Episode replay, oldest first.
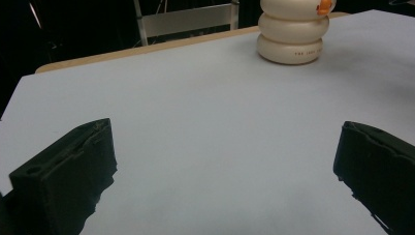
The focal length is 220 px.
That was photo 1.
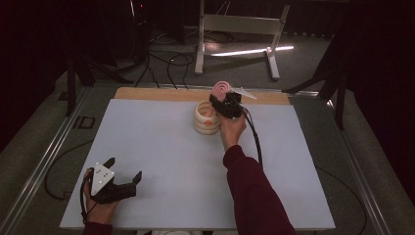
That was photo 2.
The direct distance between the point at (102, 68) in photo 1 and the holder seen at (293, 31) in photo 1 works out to 300mm.
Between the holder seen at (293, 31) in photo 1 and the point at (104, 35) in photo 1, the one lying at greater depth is the point at (104, 35) in photo 1.
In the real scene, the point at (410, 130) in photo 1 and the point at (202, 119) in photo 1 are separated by 207mm, point to point.
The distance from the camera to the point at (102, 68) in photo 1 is 364mm.
